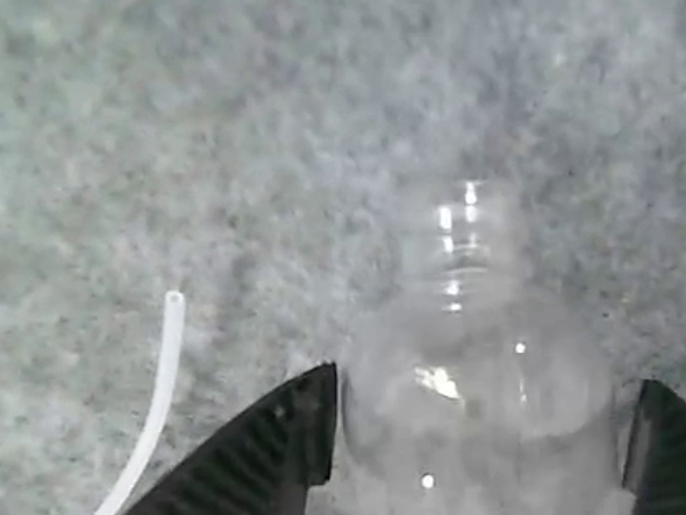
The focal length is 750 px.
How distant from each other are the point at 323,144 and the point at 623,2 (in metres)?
0.06

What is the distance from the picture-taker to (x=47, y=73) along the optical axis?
12.9 centimetres

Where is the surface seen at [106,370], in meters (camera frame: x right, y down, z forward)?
(-0.043, 0.021, 0.144)

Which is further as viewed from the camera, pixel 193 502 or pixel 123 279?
pixel 123 279

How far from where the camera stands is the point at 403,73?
126 mm

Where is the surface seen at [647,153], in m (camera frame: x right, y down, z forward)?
(0.053, -0.018, 0.127)

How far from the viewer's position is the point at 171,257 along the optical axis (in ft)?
0.45

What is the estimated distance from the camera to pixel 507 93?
0.412 ft

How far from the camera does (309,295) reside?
0.14 m

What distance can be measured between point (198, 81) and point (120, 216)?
1.08 inches

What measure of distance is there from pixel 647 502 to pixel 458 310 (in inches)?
1.70

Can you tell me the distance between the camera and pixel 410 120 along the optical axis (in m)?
0.13

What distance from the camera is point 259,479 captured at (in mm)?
106

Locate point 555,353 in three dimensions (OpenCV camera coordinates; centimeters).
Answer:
(3.7, 1.7, 12.6)

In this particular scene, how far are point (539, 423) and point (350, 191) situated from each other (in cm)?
5.2

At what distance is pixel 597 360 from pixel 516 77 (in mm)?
54

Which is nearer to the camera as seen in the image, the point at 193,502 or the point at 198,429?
the point at 193,502

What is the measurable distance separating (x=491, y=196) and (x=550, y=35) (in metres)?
0.03

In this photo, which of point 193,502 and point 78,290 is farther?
point 78,290

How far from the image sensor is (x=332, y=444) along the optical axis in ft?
0.41

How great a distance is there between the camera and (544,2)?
0.12 metres
